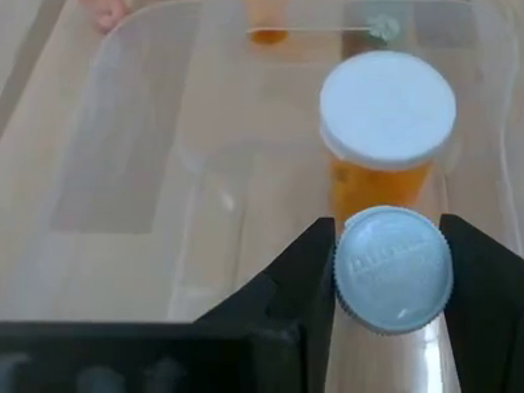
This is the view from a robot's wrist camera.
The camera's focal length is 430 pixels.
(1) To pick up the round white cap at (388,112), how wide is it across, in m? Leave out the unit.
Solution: 0.044
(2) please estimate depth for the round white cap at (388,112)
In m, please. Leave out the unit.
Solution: 0.138
